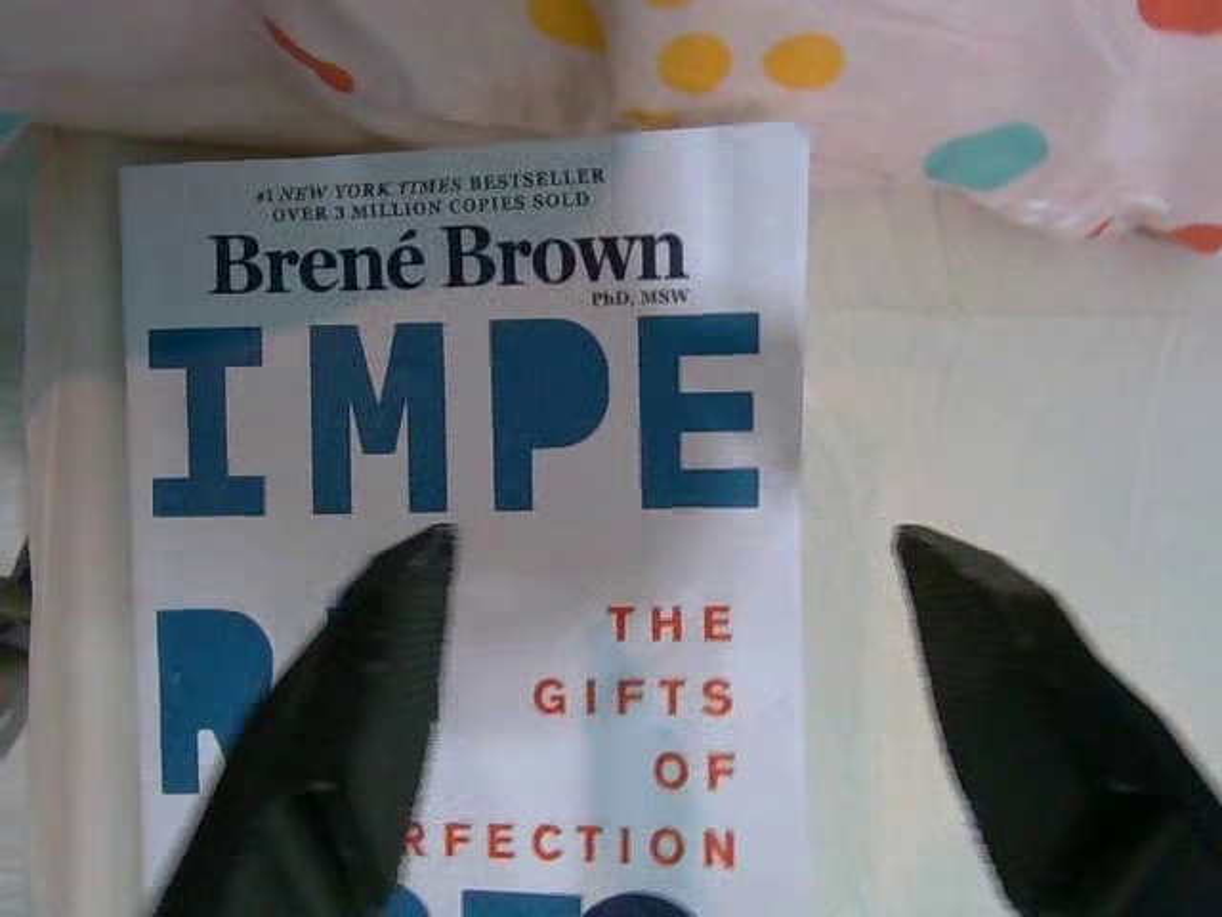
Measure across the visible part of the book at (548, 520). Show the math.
Actual size ≈ 14.7 cm
Opposite edges: (133, 522), (799, 520)
Size in pixels = √((799 − 133)² + (522 − 520)²) = 666 px
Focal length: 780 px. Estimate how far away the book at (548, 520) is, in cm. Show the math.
Distance from the camera = focal length × actual size ÷ size in pixels = 780 × 14.7 ÷ 666 = 17.2 cm
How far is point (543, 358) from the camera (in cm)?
16.0
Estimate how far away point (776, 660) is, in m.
0.169
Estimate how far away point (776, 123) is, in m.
0.156
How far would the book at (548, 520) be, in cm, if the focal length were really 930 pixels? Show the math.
Distance from the camera = focal length × actual size ÷ size in pixels = 930 × 14.7 ÷ 666 = 20.5 cm
